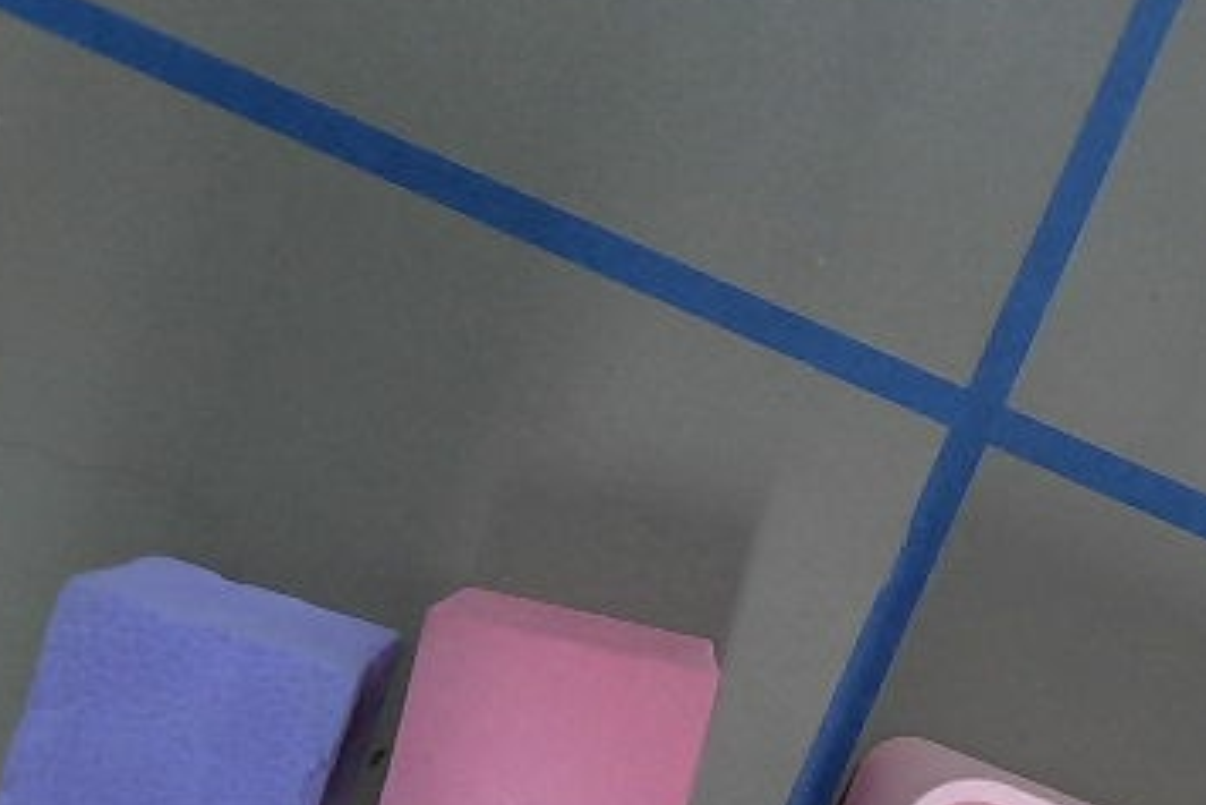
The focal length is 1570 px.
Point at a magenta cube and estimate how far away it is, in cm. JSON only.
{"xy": [541, 769], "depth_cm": 31.4}
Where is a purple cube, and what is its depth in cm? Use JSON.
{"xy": [195, 725], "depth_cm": 30.6}
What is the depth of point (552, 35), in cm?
35.9
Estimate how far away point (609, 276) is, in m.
0.364
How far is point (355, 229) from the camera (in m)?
0.358
